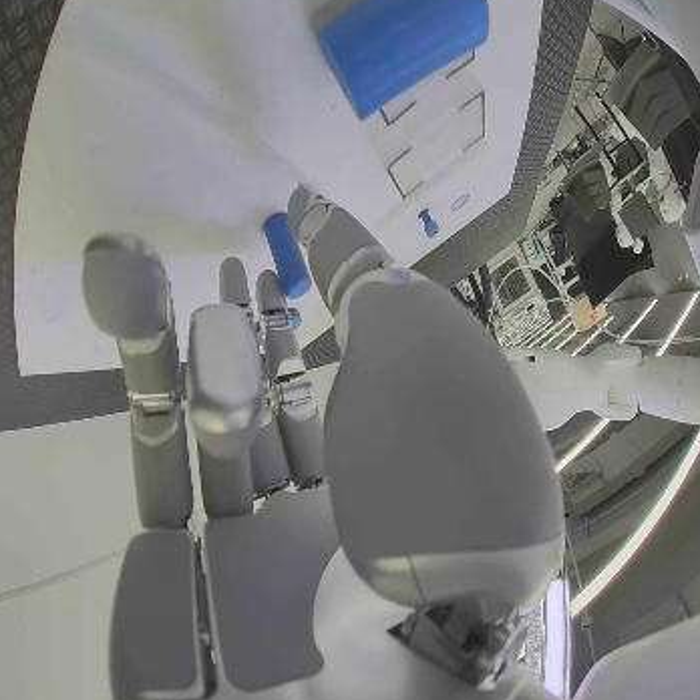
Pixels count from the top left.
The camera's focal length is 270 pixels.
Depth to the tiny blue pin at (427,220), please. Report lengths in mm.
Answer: 227
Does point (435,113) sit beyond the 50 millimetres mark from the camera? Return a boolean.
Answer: true
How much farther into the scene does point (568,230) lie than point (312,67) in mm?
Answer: 1827
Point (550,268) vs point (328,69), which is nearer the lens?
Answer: point (328,69)
